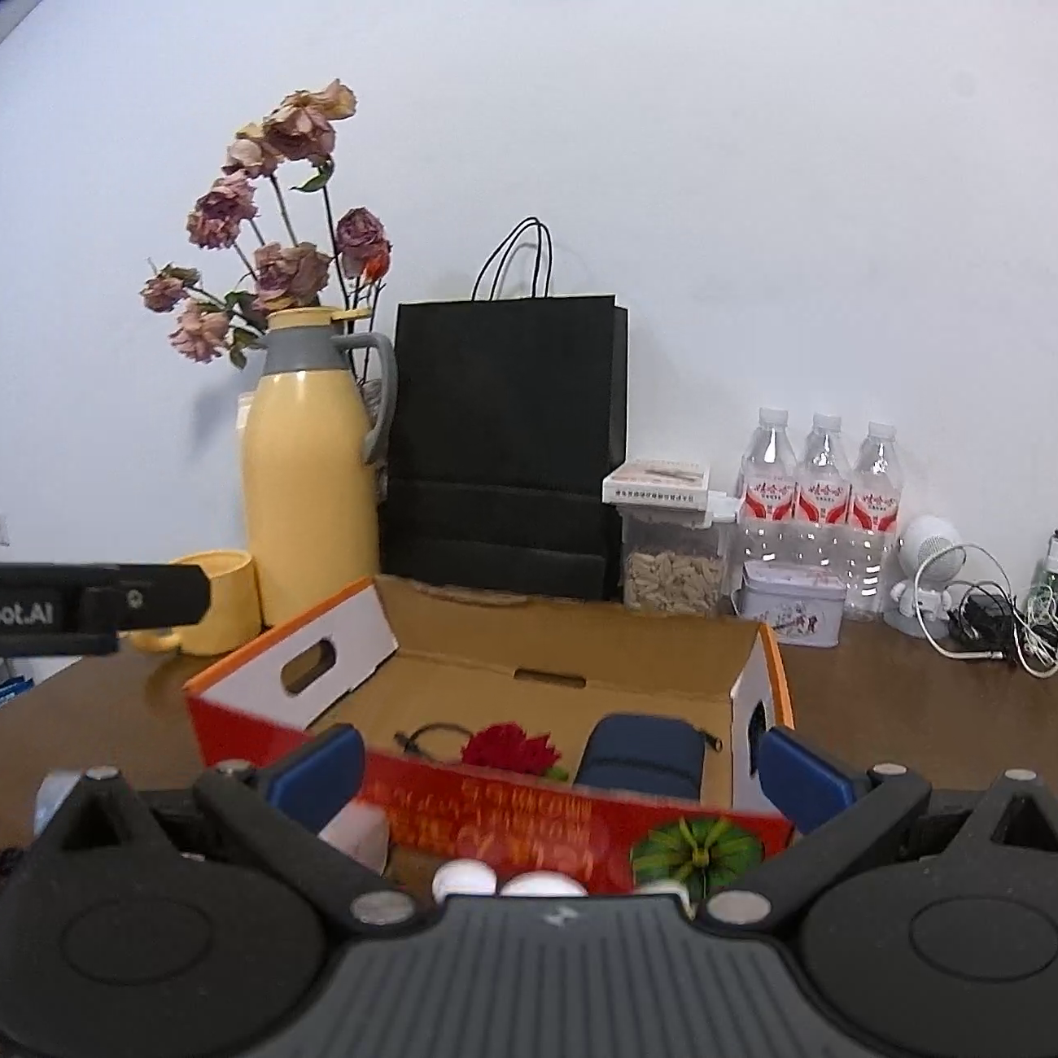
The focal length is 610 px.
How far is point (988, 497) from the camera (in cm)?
59.5
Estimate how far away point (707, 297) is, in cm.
61.5
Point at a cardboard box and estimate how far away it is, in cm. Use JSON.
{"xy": [388, 655], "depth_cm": 50.4}
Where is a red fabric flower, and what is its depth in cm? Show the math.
Position in the image: (501, 747)
Edge pixels: (469, 740), (560, 755)
Size in pixels = √((560 − 469)² + (755 − 740)²) = 92 px
True size ≈ 5.2 cm
Depth = focal length × true size ÷ size in pixels = 610 × 5.2 ÷ 92 = 34.5 cm
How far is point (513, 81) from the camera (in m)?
0.57
